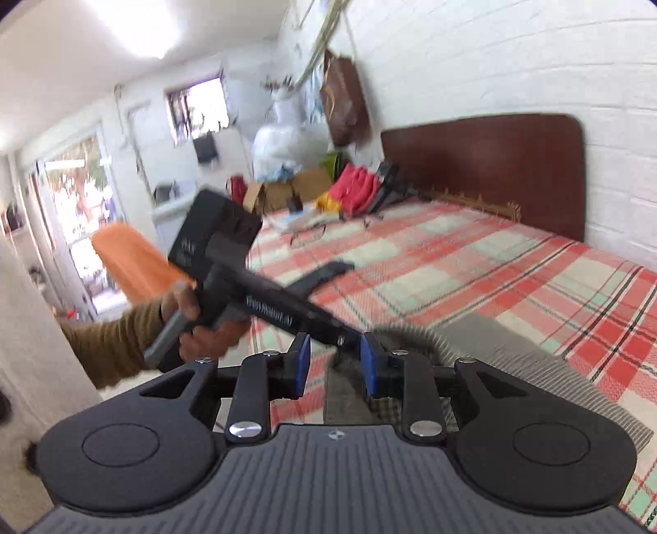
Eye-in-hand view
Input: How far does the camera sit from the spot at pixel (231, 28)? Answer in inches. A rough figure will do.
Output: The depth is 69 in.
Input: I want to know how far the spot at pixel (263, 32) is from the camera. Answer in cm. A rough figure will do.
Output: The depth is 178 cm.
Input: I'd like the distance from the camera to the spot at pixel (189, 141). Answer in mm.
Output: About 2084 mm from the camera.
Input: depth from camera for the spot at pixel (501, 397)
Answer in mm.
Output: The camera is 68 mm from the spot at pixel (501, 397).
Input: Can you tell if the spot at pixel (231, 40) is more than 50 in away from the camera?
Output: Yes.
